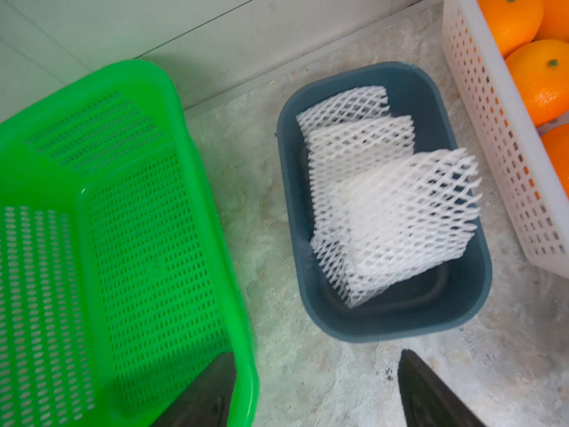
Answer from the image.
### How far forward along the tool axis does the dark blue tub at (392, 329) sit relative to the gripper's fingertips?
Something like 8 centimetres.

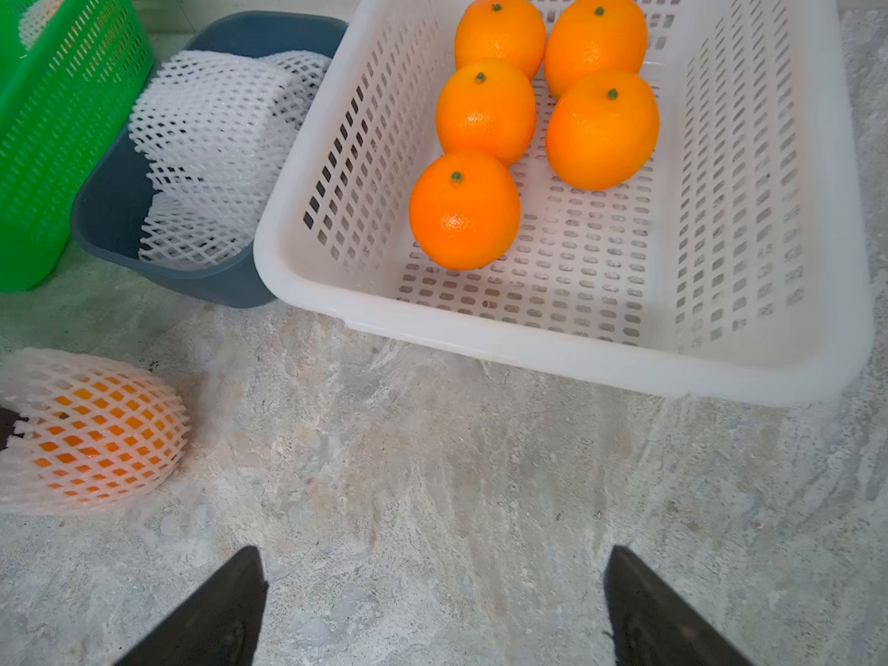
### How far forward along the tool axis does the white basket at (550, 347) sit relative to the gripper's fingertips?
Something like 8 centimetres.

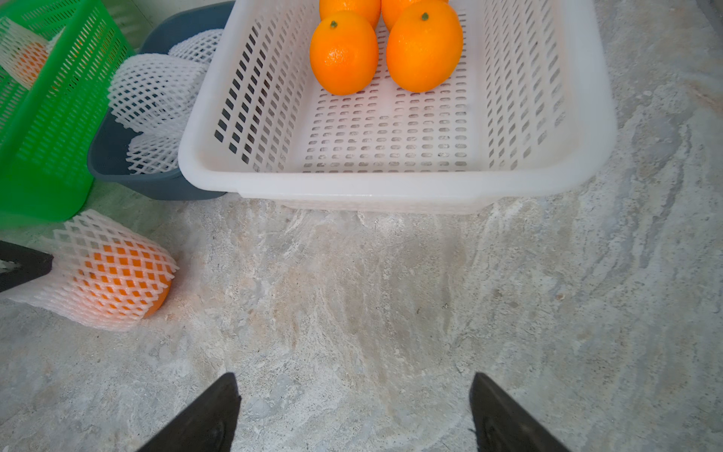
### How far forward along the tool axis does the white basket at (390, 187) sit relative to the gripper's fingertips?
Something like 8 centimetres.

